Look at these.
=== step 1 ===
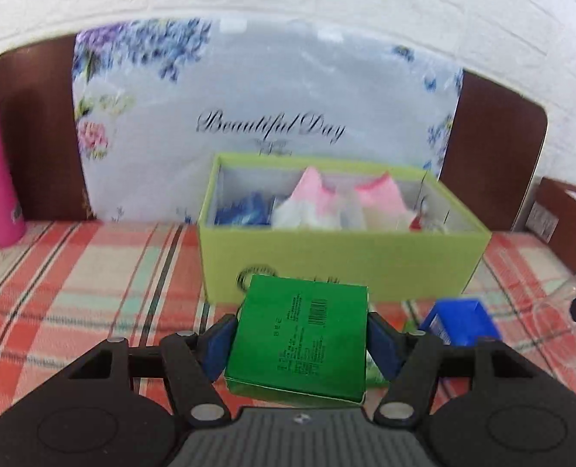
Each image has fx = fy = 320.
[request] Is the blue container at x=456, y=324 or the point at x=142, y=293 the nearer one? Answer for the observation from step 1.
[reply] The blue container at x=456, y=324
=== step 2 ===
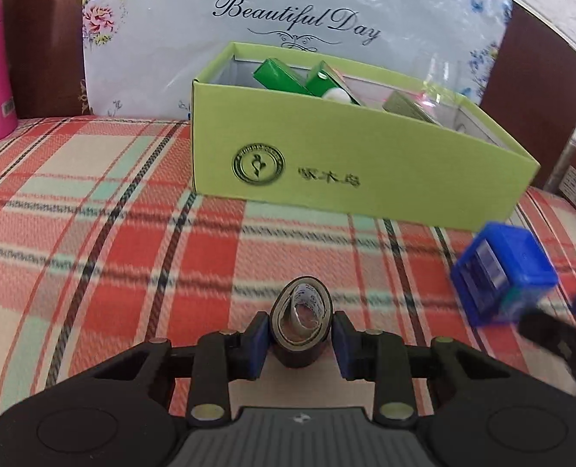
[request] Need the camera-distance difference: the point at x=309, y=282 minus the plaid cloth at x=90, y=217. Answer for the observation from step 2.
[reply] -4.7 centimetres
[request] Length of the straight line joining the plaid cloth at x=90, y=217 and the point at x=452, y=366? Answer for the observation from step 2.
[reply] 23.1 centimetres
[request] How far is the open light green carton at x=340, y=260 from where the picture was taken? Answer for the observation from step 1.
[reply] 27.1 centimetres
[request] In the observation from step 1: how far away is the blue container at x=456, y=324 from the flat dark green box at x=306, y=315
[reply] 15.9 centimetres
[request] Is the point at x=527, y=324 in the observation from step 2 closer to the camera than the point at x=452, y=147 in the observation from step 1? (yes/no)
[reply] Yes
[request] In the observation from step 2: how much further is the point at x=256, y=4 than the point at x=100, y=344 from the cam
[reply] 12.1 centimetres
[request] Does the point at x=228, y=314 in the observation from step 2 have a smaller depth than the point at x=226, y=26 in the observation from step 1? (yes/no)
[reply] Yes
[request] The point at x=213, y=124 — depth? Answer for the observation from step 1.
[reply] 34.7 centimetres
